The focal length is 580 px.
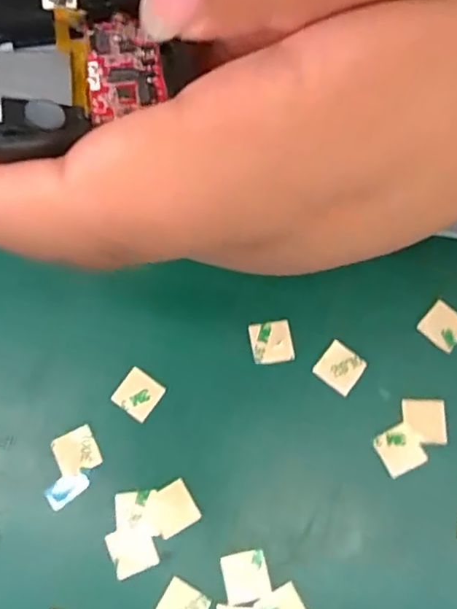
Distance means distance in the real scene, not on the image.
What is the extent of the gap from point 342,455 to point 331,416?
1.4 cm

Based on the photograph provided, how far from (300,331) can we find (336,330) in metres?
0.014

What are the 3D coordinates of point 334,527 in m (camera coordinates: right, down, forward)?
(0.037, 0.079, 0.211)

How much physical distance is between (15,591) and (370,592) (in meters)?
0.123

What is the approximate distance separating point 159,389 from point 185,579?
0.067 meters

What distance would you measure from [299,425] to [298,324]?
0.126 feet

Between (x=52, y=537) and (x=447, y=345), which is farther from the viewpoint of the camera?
(x=447, y=345)

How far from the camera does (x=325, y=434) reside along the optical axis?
0.725ft

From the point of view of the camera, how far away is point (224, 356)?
227 mm

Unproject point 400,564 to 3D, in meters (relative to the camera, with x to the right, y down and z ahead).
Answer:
(0.059, 0.090, 0.208)

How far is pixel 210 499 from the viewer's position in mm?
213

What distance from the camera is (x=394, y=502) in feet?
0.699

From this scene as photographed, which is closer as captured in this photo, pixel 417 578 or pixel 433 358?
pixel 417 578

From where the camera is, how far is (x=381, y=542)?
209 mm

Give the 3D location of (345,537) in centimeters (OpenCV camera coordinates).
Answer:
(4.1, 8.2, 21.0)

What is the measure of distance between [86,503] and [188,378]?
2.30 inches

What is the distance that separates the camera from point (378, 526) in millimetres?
210

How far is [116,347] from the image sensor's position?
225 mm

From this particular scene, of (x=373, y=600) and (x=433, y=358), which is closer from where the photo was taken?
(x=373, y=600)

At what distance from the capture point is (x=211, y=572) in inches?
8.10

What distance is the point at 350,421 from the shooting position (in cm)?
22.2
